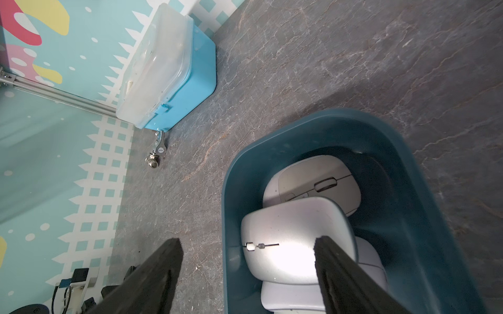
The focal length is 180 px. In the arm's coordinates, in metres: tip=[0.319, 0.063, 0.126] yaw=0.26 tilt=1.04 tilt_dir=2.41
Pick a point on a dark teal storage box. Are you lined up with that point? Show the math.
Dark teal storage box: at (397, 219)
Spot straight below the gripper: (298, 243)
Gap right in the image ≈ 0.059 m
Gap up in the image ≈ 0.016 m
Image right, in the arm's axes = (cos(yaw), sin(yaw)) = (cos(0.26), sin(0.26)) = (0.966, 0.257)
Image up, in the arm's axes = (-sin(yaw), cos(yaw)) = (-0.257, 0.966)
Move = gap right × image right + gap up × image up = 0.059 × (0.966, 0.257) + 0.016 × (-0.257, 0.966) = (0.053, 0.031) m
Target = tip + move = (0.319, 0.063) + (0.053, 0.031) = (0.372, 0.094) m
Length of the move = √(0.053² + 0.031²) = 0.061 m
Lined up (within 0.02 m)? 0.061 ≥ 0.02, so no
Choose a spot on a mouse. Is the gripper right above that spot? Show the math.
Mouse: at (282, 229)
Spot straight below the gripper: (298, 243)
Gap right in the image ≈ -0.013 m
Gap up in the image ≈ 0.009 m
Image right, in the arm's axes = (cos(yaw), sin(yaw)) = (cos(0.26), sin(0.26)) = (0.966, 0.257)
Image up, in the arm's axes = (-sin(yaw), cos(yaw)) = (-0.257, 0.966)
Move = gap right × image right + gap up × image up = -0.013 × (0.966, 0.257) + 0.009 × (-0.257, 0.966) = (-0.015, 0.005) m
Target = tip + move = (0.319, 0.063) + (-0.015, 0.005) = (0.304, 0.068) m
Length of the move = √((-0.015)² + 0.005²) = 0.016 m
Lined up (within 0.02 m)? 0.016 < 0.02, so yes
